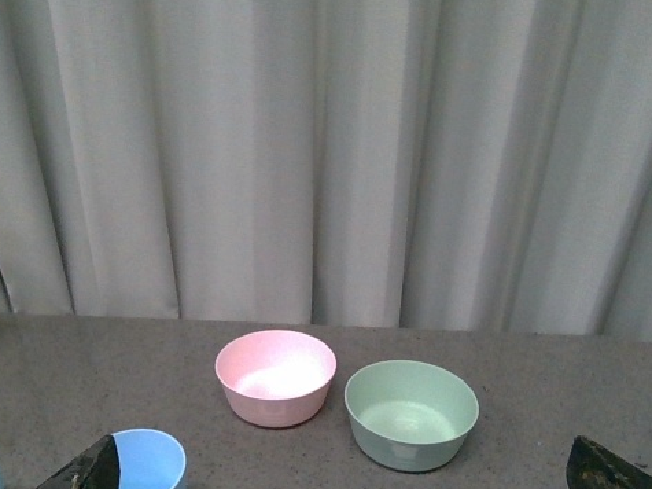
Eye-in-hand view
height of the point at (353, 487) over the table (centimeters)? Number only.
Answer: 0.0
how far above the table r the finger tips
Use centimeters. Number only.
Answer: 28.0
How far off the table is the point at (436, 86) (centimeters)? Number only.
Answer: 27.8
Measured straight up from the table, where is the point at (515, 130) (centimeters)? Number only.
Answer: 23.9
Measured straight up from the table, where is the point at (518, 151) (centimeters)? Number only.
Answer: 21.6
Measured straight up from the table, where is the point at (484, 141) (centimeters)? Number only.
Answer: 22.6
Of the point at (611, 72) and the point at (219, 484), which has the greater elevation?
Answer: point at (611, 72)
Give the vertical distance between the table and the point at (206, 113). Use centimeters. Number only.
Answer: 25.5
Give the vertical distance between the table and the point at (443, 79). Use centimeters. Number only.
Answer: 28.5
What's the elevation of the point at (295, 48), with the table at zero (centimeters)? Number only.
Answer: 31.7
